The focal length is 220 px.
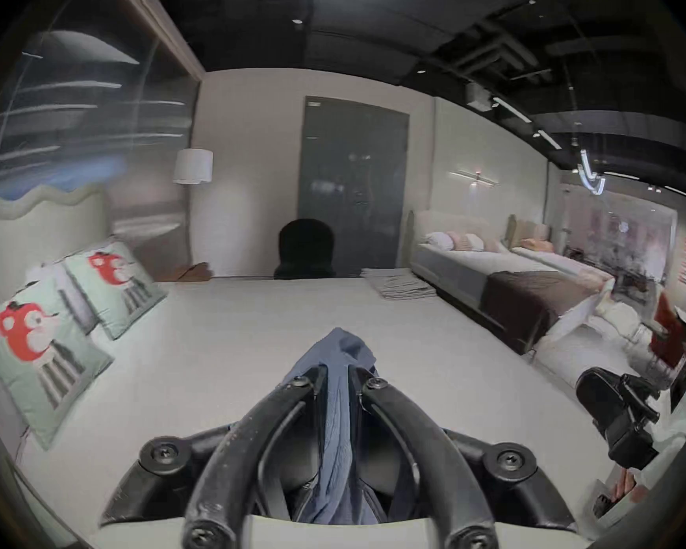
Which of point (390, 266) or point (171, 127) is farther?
point (390, 266)

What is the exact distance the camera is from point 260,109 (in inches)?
81.39

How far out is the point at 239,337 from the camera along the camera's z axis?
0.682 meters

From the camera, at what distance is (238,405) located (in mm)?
424

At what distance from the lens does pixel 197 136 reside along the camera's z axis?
6.411ft

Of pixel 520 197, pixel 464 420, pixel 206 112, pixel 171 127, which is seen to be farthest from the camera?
pixel 520 197

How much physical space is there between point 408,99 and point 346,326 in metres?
3.232

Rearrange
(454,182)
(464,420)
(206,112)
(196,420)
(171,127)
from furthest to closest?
(454,182), (206,112), (171,127), (464,420), (196,420)

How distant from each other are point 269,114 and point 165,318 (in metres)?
2.510

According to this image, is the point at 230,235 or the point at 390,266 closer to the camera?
the point at 230,235

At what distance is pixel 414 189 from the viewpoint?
9.458 ft

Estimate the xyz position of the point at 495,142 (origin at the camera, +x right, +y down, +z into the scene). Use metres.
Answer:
(2.704, -2.347, 2.914)

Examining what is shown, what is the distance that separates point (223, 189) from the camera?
223.5cm

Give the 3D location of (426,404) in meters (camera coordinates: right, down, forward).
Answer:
(0.205, 0.318, 0.464)

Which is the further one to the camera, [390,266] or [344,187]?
[390,266]

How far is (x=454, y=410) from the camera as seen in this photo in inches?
17.23

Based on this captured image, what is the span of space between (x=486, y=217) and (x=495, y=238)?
460 millimetres

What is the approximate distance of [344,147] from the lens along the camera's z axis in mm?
2482

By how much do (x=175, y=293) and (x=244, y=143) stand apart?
2.050 metres

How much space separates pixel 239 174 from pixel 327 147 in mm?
1095

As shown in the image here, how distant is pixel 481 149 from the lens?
2892mm

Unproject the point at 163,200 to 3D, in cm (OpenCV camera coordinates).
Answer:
(-171.5, -70.7, 161.1)

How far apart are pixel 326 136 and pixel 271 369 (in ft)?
8.724
